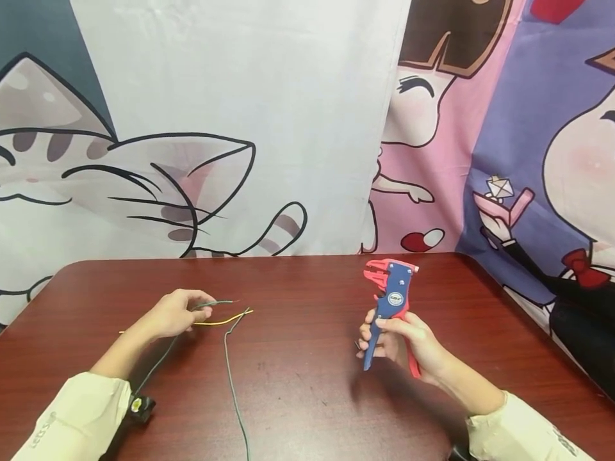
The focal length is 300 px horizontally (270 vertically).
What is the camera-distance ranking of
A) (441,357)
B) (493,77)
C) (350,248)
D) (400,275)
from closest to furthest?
(441,357), (400,275), (493,77), (350,248)

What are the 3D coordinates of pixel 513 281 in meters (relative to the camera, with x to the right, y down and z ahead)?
(0.451, 0.123, 0.656)

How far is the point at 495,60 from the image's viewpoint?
0.533 m

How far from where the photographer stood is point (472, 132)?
1.994ft

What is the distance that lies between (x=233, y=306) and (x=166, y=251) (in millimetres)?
241

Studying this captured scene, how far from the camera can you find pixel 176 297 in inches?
18.20

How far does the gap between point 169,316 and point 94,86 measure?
0.429 m

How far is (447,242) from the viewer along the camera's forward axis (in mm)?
799

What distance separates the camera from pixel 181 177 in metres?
0.598

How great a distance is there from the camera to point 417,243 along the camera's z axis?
2.556 ft

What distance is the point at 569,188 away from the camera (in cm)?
47.1

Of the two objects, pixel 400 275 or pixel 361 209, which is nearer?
pixel 400 275

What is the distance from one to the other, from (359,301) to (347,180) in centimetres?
28.4

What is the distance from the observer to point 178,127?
54.3cm

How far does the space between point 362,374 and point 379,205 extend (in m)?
0.396

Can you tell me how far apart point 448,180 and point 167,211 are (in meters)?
0.622

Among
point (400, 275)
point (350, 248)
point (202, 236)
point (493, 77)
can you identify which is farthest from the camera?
point (350, 248)

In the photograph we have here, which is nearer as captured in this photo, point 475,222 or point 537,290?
point 537,290

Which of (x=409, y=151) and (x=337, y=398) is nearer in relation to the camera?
(x=337, y=398)

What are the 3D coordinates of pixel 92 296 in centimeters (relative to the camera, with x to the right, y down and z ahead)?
(-44.9, 15.3, 62.1)

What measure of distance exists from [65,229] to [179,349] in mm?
384

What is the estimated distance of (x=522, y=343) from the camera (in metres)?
0.572

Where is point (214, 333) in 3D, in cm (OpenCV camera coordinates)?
(-16.9, 20.8, 54.1)
